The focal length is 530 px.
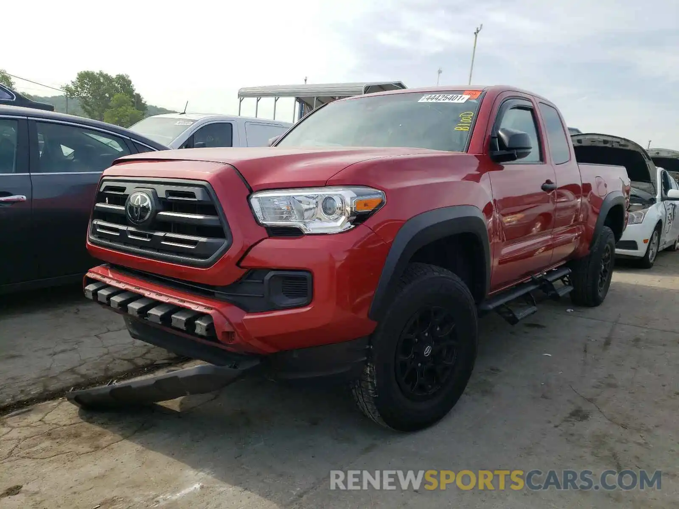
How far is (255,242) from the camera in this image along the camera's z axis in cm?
224

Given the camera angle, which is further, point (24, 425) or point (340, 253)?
point (24, 425)

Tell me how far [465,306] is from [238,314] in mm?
1286

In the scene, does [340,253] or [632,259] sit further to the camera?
[632,259]

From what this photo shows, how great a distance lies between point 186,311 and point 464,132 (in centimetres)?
202

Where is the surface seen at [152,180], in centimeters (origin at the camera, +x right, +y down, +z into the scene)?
(-90, -36, 257)

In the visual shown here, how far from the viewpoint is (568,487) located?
240 centimetres

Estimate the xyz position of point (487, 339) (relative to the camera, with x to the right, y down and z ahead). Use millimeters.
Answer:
(1237, 708, 4473)

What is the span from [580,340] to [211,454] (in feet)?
10.9

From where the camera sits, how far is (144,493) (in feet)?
7.30

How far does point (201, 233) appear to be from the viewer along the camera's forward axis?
2.38m

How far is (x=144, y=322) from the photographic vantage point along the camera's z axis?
263 centimetres

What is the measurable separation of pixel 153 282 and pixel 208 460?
34.9 inches

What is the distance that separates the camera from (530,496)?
233cm

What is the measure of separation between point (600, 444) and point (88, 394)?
2.65 metres

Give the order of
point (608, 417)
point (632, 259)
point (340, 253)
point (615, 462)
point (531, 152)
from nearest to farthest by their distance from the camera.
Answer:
point (340, 253)
point (615, 462)
point (608, 417)
point (531, 152)
point (632, 259)

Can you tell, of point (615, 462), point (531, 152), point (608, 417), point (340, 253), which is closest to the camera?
point (340, 253)

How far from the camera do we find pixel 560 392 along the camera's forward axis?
344cm

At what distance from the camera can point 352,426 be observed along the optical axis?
113 inches

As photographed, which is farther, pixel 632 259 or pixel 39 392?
pixel 632 259

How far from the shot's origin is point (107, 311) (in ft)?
14.9

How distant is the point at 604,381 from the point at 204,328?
2.83m

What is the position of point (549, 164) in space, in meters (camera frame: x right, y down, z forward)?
(1.63, -0.70, 4.14)
